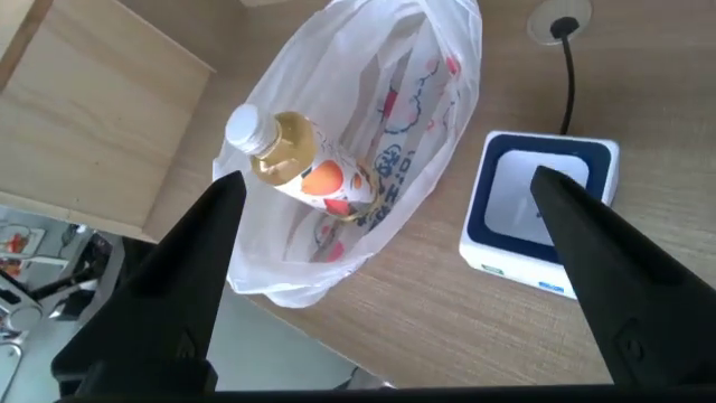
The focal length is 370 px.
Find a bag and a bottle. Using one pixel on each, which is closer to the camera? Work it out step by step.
Bag: pixel (374, 71), depth: about 45.9 cm
Bottle: pixel (302, 162), depth: about 31.0 cm
Compare the depths: 31.0 < 45.9
Closer to the camera: bottle
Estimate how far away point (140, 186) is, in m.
0.650
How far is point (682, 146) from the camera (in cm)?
28.7
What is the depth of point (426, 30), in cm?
43.5
